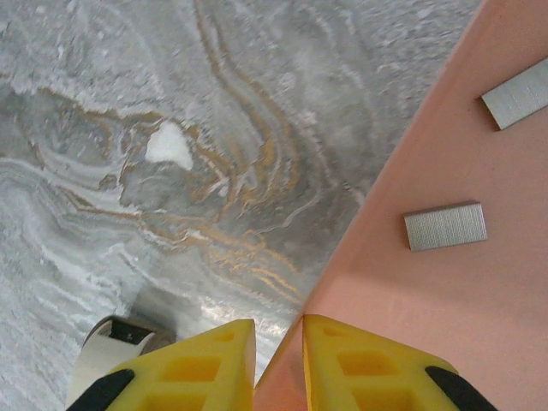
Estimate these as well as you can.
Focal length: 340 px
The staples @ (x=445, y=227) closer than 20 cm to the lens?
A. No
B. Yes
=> B.
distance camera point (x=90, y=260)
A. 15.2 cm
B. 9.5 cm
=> A.
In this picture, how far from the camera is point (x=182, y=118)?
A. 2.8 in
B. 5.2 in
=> B.
